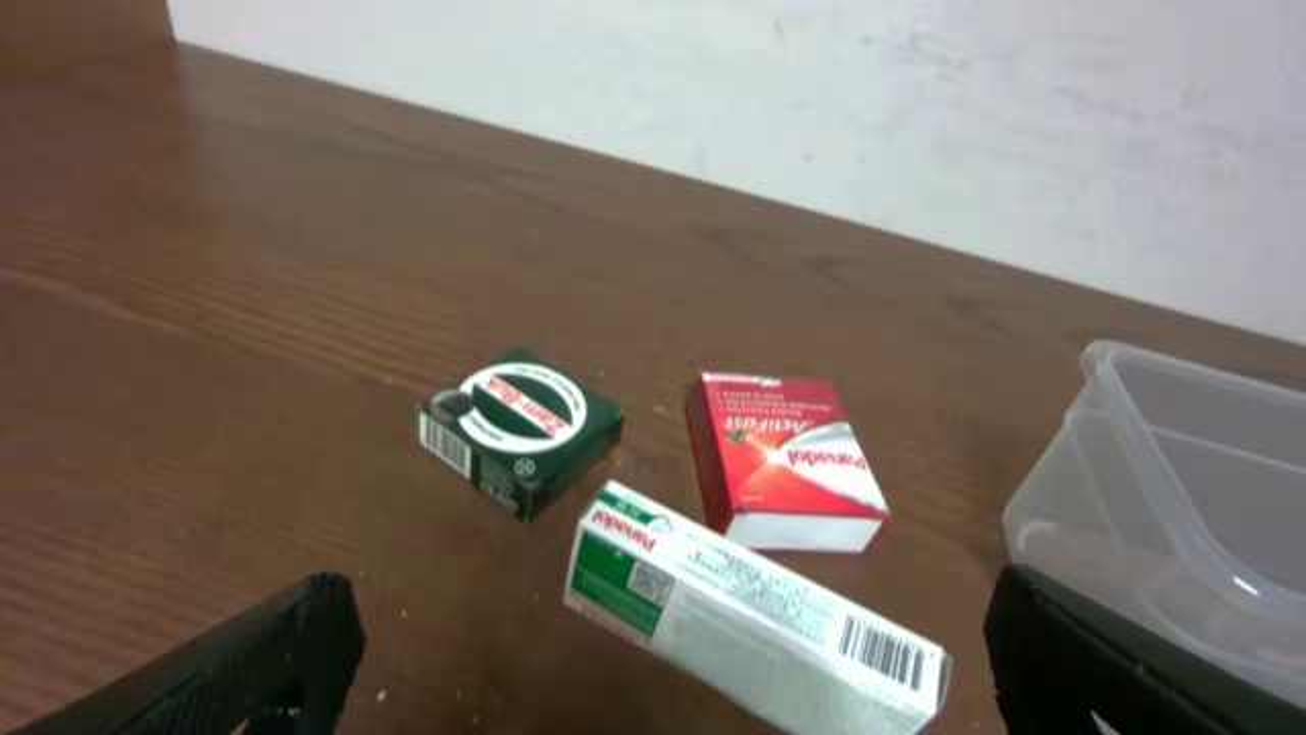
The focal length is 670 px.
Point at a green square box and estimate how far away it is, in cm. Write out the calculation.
Position in the image: (519, 427)
Opposite edges: (462, 383), (583, 473)
Apparent span = sqrt((583 - 462)^2 + (473 - 383)^2) = 151 px
Real span: about 6.6 cm
Distance from the camera = focal length * real span / apparent span = 670 * 6.6 / 151 = 29.3 cm
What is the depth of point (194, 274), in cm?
35.9
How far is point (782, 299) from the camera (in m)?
0.458
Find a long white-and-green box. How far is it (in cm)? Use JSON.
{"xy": [827, 670], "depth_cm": 19.8}
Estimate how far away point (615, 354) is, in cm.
37.5
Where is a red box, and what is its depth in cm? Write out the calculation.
Position in the image: (786, 478)
Opposite edges: (697, 459), (868, 464)
Apparent span = sqrt((868 - 697)^2 + (464 - 459)^2) = 171 px
Real span: about 7.7 cm
Distance from the camera = focal length * real span / apparent span = 670 * 7.7 / 171 = 30.2 cm
